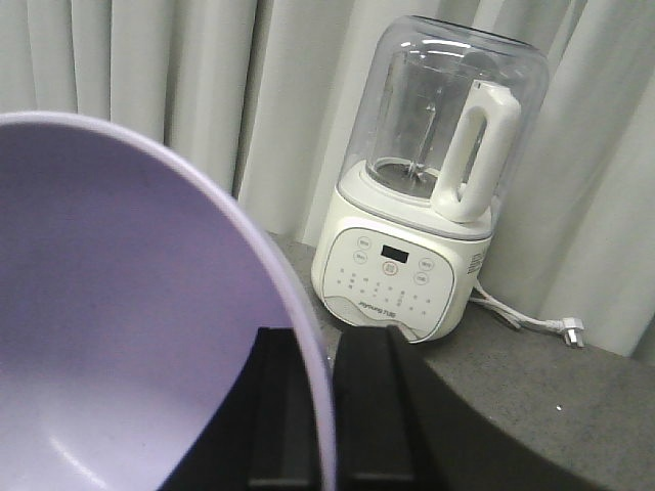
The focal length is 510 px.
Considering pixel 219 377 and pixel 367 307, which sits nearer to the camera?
pixel 219 377

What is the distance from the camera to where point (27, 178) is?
13.1 centimetres

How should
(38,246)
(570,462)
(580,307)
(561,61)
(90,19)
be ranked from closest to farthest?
(38,246) → (570,462) → (561,61) → (580,307) → (90,19)

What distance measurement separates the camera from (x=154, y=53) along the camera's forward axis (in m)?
0.783

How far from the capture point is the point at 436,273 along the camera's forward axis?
56.5cm

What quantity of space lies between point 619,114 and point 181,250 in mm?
669

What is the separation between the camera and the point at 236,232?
132mm

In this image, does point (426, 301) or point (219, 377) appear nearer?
point (219, 377)

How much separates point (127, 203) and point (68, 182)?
15 mm

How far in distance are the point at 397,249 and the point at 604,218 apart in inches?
12.74

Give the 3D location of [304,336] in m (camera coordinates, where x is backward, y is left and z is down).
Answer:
(-0.091, 0.004, 0.019)

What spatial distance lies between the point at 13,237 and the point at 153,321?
1.79 inches

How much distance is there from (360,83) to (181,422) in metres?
0.609

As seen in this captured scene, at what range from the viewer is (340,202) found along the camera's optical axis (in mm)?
596

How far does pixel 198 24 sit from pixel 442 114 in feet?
1.381

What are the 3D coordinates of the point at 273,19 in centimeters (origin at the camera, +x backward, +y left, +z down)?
(-69.8, 7.5, -28.6)

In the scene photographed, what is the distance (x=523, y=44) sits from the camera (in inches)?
21.90

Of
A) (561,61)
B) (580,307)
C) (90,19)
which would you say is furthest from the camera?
(90,19)

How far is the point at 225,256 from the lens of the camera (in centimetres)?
13.8

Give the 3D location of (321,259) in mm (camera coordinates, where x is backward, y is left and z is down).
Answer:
(-618, 8, 38)

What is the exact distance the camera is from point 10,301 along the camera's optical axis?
0.152 metres

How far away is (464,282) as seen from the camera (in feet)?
1.920

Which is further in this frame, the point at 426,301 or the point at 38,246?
the point at 426,301
